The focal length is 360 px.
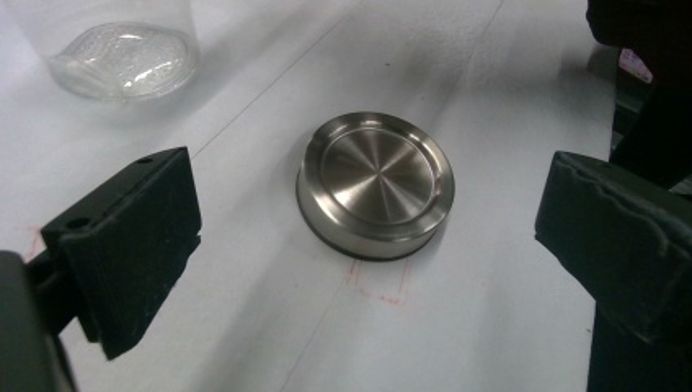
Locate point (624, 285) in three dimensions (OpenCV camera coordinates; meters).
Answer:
(0.052, 0.017, 0.065)

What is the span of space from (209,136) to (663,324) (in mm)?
179

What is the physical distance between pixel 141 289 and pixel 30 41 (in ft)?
0.692

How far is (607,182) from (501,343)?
0.339 feet

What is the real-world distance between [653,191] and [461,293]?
0.331ft

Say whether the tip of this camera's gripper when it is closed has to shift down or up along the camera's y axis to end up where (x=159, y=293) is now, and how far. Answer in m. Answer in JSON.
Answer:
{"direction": "down", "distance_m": 0.024}

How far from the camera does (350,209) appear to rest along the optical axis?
150mm

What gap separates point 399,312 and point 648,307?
98mm

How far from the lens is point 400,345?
14.2 centimetres

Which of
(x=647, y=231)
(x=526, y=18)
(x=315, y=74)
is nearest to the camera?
(x=647, y=231)

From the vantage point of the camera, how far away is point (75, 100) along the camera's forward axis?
0.580ft

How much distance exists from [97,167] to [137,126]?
0.092 ft

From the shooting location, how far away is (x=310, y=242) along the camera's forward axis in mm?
158

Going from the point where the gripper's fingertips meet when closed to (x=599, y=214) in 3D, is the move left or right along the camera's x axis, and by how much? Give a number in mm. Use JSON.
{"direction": "right", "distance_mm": 46}

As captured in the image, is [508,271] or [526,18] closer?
[508,271]

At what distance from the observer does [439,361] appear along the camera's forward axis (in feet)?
0.464

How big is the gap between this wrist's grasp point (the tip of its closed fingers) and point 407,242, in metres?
0.052

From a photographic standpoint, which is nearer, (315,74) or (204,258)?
(204,258)

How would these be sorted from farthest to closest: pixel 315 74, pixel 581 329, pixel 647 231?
pixel 315 74 → pixel 581 329 → pixel 647 231

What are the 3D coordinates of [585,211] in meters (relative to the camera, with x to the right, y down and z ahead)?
(0.050, 0.003, 0.074)

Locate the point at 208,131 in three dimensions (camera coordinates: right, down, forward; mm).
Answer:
(-71, -33, 181)

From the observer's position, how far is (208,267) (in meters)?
0.144

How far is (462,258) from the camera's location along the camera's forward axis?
16.7cm

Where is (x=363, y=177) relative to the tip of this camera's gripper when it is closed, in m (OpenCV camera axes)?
(0.003, -0.004, 0.052)

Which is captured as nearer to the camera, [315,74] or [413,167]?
[413,167]

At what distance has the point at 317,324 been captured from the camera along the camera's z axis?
0.461 ft

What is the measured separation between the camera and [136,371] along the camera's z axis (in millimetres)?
122
